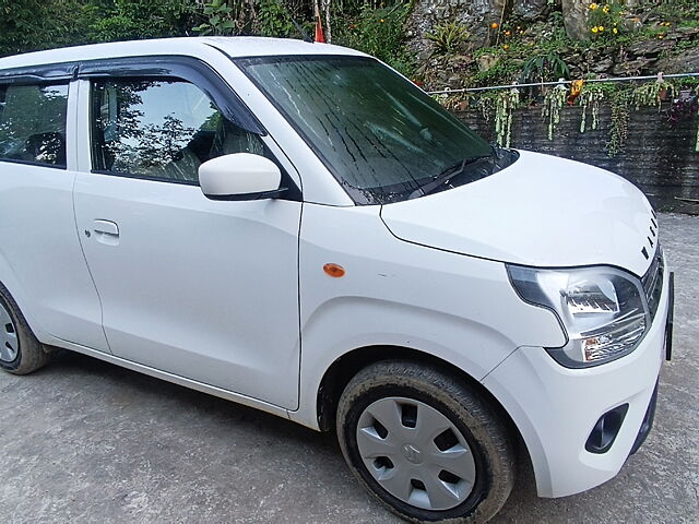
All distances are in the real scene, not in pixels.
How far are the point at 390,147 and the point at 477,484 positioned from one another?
133cm

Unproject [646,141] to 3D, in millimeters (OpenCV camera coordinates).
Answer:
(2937, -1195, 5777)

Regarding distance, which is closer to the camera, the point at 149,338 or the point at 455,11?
the point at 149,338

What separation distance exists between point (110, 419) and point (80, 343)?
43cm

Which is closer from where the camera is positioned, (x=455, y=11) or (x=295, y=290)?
(x=295, y=290)

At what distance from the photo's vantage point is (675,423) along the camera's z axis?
2.78 meters

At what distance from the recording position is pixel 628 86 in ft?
19.2

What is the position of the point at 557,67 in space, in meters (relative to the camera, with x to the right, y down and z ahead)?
(2.39, -2.24, 6.71)

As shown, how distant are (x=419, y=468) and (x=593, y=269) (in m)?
0.94

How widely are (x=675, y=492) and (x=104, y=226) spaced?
267 cm

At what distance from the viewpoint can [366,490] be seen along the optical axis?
7.74 feet

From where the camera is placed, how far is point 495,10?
817 cm

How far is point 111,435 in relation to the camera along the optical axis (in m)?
2.87

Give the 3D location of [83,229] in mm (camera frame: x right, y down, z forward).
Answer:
(-1252, -152, 2746)

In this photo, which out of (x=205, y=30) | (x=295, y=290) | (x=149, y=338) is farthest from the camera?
(x=205, y=30)

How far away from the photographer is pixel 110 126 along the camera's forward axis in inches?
107

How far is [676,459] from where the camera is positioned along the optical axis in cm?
253

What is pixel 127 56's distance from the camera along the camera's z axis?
8.64ft

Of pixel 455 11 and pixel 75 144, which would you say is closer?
pixel 75 144

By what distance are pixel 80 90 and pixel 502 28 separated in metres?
6.81

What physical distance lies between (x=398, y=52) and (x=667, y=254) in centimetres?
534

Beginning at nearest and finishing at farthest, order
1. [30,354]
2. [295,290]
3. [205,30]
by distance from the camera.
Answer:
1. [295,290]
2. [30,354]
3. [205,30]

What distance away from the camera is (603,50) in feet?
22.5
